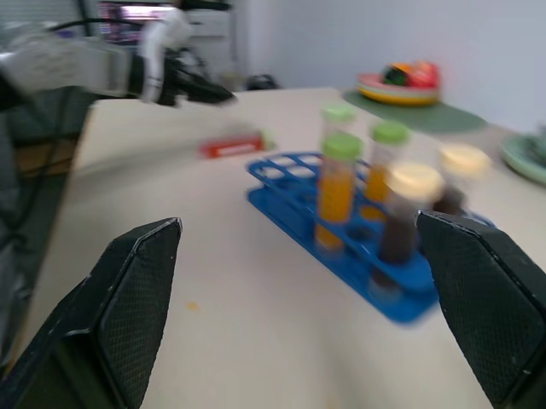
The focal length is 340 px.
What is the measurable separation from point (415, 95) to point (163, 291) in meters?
0.78

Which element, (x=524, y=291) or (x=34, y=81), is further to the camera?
(x=34, y=81)

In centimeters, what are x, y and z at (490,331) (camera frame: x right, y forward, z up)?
(4.6, 6.8, -2.6)

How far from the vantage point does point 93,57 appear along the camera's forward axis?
0.38 m

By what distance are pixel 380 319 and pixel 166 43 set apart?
1.341ft

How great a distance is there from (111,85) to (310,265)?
32.0cm

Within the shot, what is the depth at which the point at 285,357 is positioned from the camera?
23.7 centimetres

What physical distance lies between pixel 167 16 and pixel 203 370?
0.41m

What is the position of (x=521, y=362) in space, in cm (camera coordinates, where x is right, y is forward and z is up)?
(4.7, 6.1, -2.9)

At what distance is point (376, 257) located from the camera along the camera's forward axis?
26.4cm

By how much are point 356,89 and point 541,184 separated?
519mm

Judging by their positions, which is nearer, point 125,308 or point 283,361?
point 125,308

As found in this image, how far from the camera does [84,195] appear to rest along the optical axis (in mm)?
415

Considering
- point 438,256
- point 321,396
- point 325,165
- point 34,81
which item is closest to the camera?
point 438,256

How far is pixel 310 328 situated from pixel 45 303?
0.22 m

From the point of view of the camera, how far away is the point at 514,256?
68mm

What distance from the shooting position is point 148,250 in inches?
2.99

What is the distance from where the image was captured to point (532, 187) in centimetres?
46.2

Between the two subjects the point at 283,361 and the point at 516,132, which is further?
the point at 516,132

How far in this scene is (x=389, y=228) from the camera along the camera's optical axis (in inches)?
9.78

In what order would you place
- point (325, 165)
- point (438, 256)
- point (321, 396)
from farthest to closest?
point (325, 165), point (321, 396), point (438, 256)

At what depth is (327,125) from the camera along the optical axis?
13.99 inches

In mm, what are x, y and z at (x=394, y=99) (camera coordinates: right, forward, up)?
(284, 743, 236)
